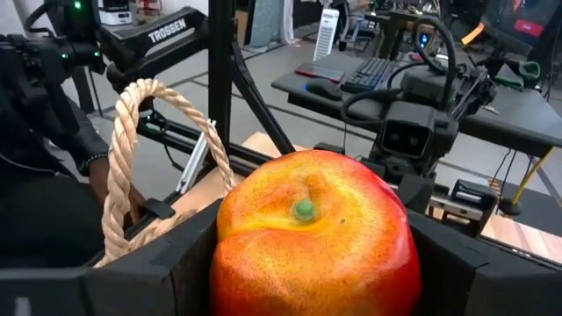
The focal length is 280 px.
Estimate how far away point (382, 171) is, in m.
0.291
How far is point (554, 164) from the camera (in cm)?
272.8
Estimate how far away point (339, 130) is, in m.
2.647
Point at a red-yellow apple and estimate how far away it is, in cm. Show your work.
Location: (313, 237)
Edges: (217, 232), (410, 232)
Size in the image = 410 - 217 = 193 px
Real size ~ 5.3 cm
Distance from the camera = focal length * real size / size in the image = 280 * 5.3 / 193 = 7.7 cm
